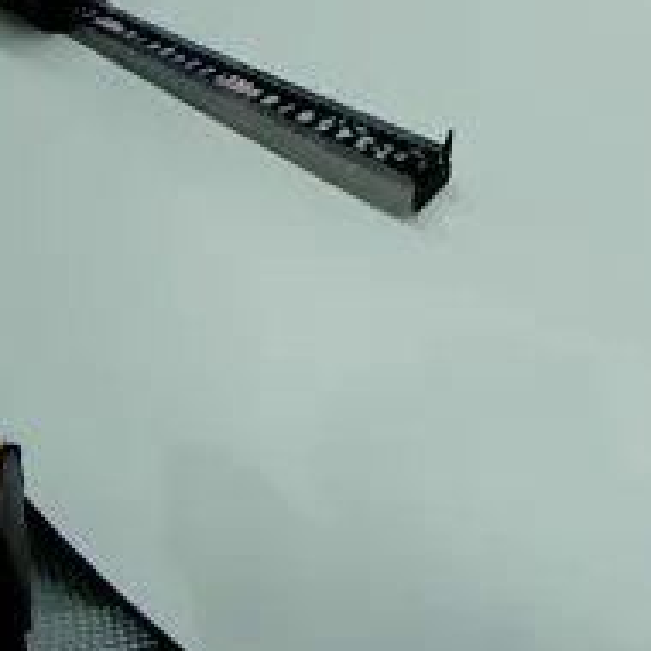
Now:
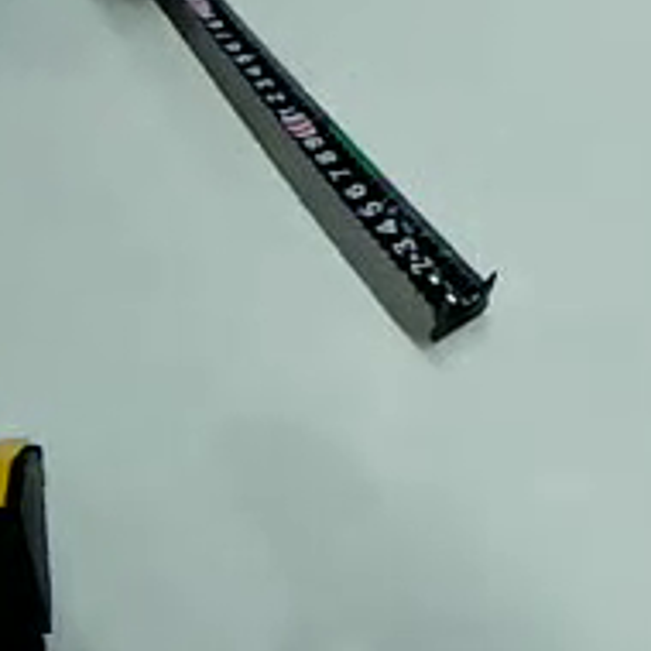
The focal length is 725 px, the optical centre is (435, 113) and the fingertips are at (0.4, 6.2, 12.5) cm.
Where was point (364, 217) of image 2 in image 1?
[321, 133]
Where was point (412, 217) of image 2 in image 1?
[362, 119]
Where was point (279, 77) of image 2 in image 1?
[203, 55]
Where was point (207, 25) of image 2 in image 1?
[122, 38]
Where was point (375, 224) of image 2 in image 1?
[332, 135]
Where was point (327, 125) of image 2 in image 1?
[260, 76]
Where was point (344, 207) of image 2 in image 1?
[297, 133]
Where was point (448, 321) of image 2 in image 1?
[425, 186]
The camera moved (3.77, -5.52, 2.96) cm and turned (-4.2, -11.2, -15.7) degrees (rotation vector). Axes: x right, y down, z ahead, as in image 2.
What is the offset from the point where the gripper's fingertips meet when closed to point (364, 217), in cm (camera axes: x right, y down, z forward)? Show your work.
In image 1: (321, 133)
Lens distortion: small
With the camera's turn undone = (321, 133) rotated by (4.2, 11.2, 15.7) degrees = (468, 68)
Disparity in y = 68 - 217 = -149 px
Pixels from centre = 68 - 113 = -45 px
Depth = (focal length * move down - pixels from centre * move ahead) / disparity = (725 * (-5.52) - (-45) * 2.96) / (-149) = (-4002 - (-133.2)) / (-149) = -3868.8 / (-149) = 26.0 cm
Right of the camera = (x - centre x) * depth / focal length = (364 - 435) * 26.0 / 725 = -2.5 cm
Down from the camera = (y - centre y) * depth / focal length = (217 - 113) * 26.0 / 725 = 3.7 cm
Offset = (right, down, depth) - fingertips = (-2.5, 3.7, 26.0) - (0.4, 6.2, 12.5) = (-2.9, -2.5, 13.5) cm
If I closed now, would that point be between the fingertips? no
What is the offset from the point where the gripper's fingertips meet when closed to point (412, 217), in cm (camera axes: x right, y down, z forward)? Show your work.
In image 1: (362, 119)
Lens distortion: small
With the camera's turn undone = (362, 119) rotated by (4.2, 11.2, 15.7) degrees = (511, 66)
Disparity in y = 66 - 217 = -151 px
Pixels from centre = 66 - 113 = -47 px
Depth = (focal length * move down - pixels from centre * move ahead) / disparity = (725 * (-5.52) - (-47) * 2.96) / (-151) = (-4002 - (-139.12)) / (-151) = -3862.88 / (-151) = 25.6 cm
Right of the camera = (x - centre x) * depth / focal length = (412 - 435) * 25.6 / 725 = -0.8 cm
Down from the camera = (y - centre y) * depth / focal length = (217 - 113) * 25.6 / 725 = 3.7 cm
Offset = (right, down, depth) - fingertips = (-0.8, 3.7, 25.6) - (0.4, 6.2, 12.5) = (-1.2, -2.5, 13.1) cm
If I closed now, would that point be between the fingertips? no
